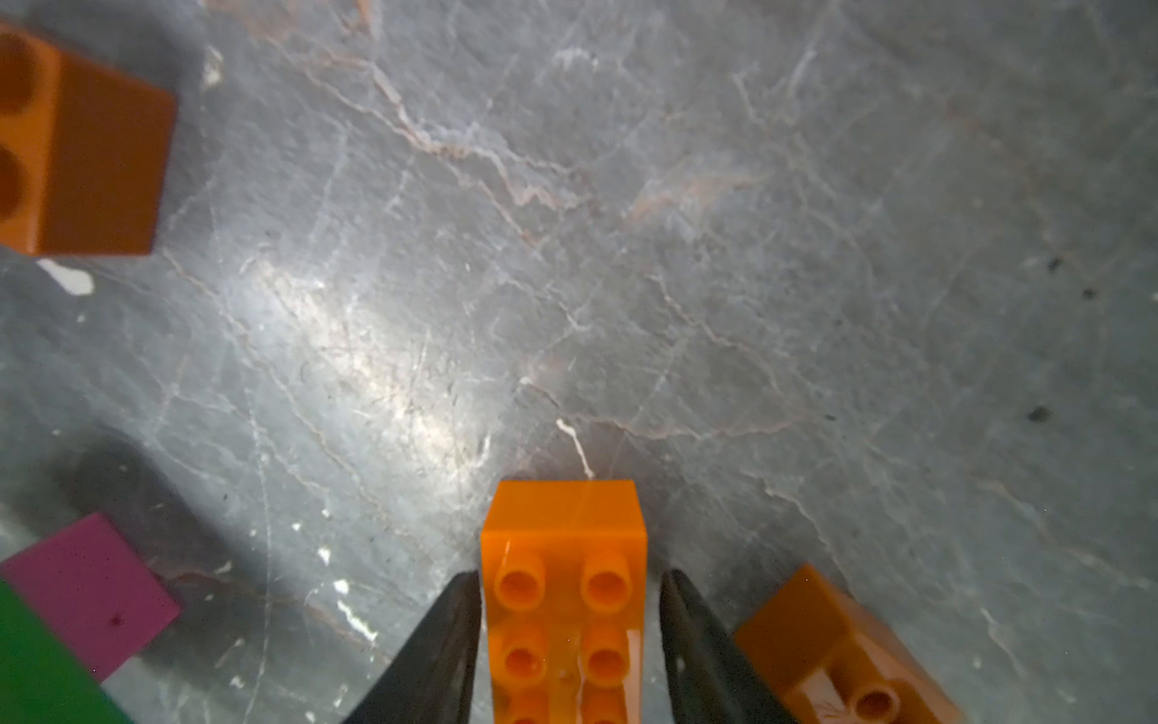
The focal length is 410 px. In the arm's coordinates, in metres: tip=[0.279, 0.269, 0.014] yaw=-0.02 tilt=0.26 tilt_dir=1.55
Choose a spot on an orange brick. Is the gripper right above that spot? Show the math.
Orange brick: pixel (563, 514)
Where the gripper would land: (570, 592)
Offset right in the picture ≈ -0.001 m
Offset up in the picture ≈ 0.024 m
Picture right, in the arm's axes = (cos(yaw), sin(yaw)) = (cos(-0.02), sin(-0.02)) = (1.000, -0.020)
Picture up, in the arm's axes = (-sin(yaw), cos(yaw)) = (0.020, 1.000)
Move = offset right · picture right + offset up · picture up = -0.001 · (1.000, -0.020) + 0.024 · (0.020, 1.000) = (-0.001, 0.024) m
Target = tip + move = (0.279, 0.269) + (-0.001, 0.024) = (0.278, 0.293) m
Distance to move = √((-0.001)² + 0.024²) = 0.024 m
Lined up (within 0.02 m)? 0.024 ≥ 0.02, so no
